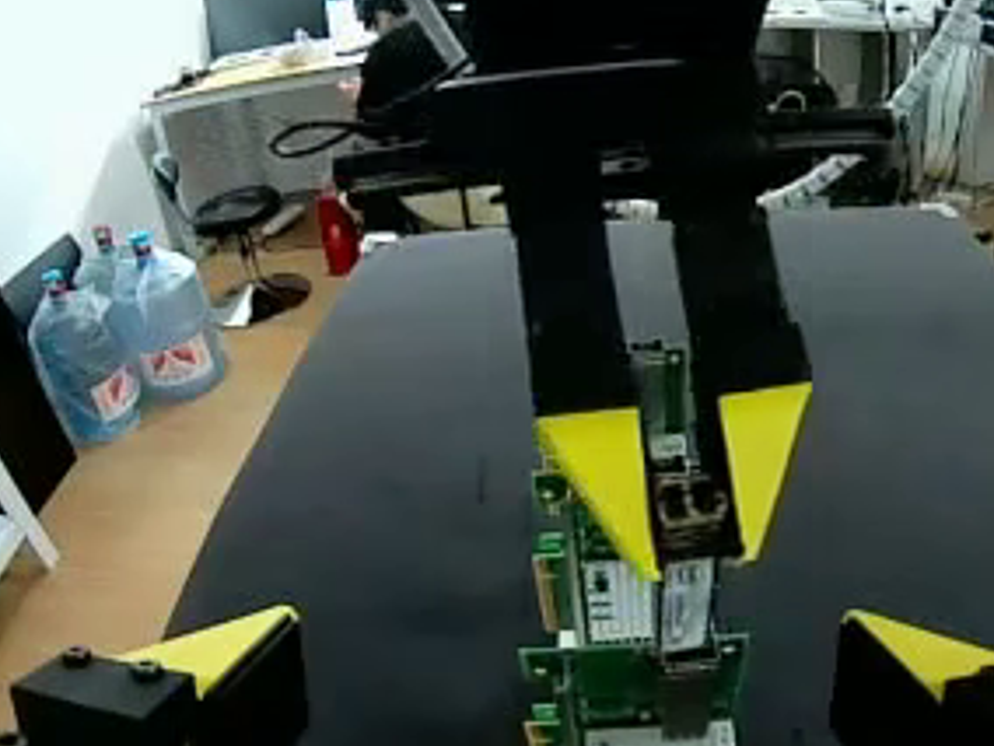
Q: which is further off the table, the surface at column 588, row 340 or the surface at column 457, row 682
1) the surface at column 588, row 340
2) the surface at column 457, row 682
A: 1)
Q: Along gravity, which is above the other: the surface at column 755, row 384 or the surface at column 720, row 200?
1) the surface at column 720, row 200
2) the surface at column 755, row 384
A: 1)
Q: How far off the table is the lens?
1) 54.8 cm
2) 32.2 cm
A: 2)
